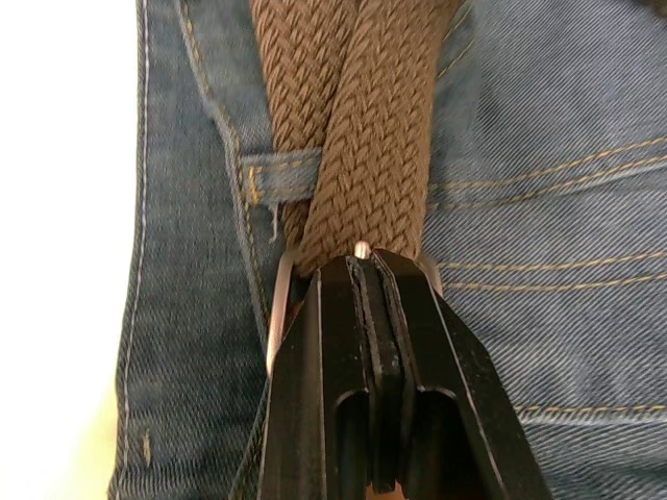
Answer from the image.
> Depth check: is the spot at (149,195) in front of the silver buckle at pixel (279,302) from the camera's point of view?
no
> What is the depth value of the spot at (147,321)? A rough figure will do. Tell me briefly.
Close to 4 inches.
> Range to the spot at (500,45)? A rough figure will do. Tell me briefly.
Close to 6 inches.
